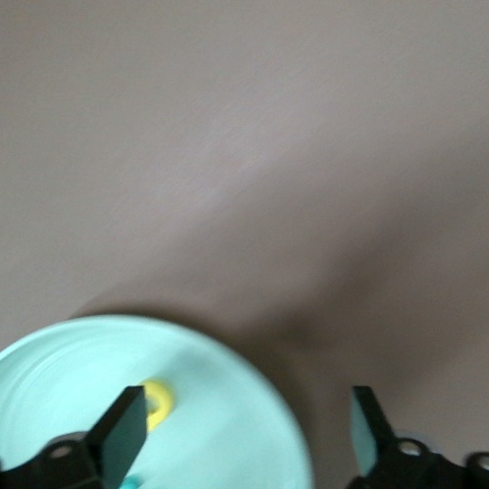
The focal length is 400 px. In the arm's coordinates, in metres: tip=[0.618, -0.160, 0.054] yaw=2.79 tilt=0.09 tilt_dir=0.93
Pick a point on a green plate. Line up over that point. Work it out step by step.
Green plate: pixel (231, 435)
Where the gripper would land: (258, 341)
Offset right in the image ≈ -0.016 m
Offset up in the image ≈ -0.054 m
Image right, in the arm's axes = (cos(yaw), sin(yaw)) = (cos(2.79), sin(2.79)) = (-0.939, 0.344)
Image up, in the arm's axes = (-sin(yaw), cos(yaw)) = (-0.344, -0.939)
Move = offset right × image right + offset up × image up = -0.016 × (-0.939, 0.344) + (-0.054) × (-0.344, -0.939) = (0.034, 0.045) m
New position = tip + move = (0.618, -0.160) + (0.034, 0.045) = (0.652, -0.115) m
Length of the move = √(0.034² + 0.045²) = 0.056 m
Lined up already (within 0.02 m)? 0.056 ≥ 0.02, so no
